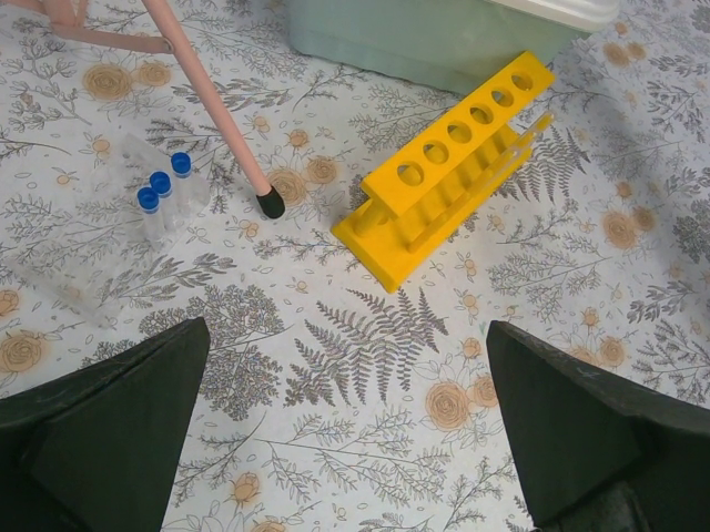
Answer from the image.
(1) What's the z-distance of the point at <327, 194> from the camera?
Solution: Maybe 17.3 in.
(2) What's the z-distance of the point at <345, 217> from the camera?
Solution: Maybe 17.2 in.
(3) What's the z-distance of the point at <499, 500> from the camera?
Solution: Maybe 15.2 in.
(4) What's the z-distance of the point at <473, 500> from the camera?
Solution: Maybe 14.9 in.
